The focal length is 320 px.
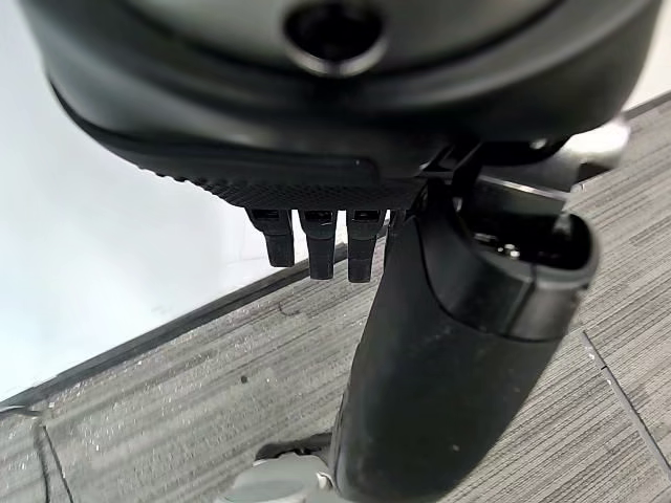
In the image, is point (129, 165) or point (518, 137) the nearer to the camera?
point (518, 137)

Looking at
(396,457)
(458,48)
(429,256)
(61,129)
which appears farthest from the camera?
(61,129)

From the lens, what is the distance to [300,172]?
0.202 feet

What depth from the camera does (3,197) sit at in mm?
160

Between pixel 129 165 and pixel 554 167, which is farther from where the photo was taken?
pixel 129 165

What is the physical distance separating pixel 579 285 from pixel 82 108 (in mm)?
94

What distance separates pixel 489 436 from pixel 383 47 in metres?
0.089

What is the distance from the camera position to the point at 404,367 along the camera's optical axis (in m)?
0.076

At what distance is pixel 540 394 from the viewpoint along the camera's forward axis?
500 mm

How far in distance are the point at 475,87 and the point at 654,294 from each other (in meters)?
0.717

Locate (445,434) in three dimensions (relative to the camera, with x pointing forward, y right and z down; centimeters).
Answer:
(8.2, 2.5, 4.4)

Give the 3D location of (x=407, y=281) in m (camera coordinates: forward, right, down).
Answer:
(0.071, 0.013, 0.004)

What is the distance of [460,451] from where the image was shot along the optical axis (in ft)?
0.277

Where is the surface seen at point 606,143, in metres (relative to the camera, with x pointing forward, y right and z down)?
(0.059, 0.048, -0.023)

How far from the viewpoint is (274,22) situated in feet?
0.137

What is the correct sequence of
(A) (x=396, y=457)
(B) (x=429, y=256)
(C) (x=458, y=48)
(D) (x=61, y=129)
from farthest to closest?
1. (D) (x=61, y=129)
2. (A) (x=396, y=457)
3. (B) (x=429, y=256)
4. (C) (x=458, y=48)

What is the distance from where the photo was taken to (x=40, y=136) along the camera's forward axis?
14.7cm

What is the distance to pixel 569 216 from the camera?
6.8cm

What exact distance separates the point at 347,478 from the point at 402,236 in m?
0.091

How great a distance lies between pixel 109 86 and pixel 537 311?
8.1 centimetres

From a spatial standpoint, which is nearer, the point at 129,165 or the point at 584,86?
the point at 584,86

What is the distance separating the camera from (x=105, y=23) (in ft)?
0.130
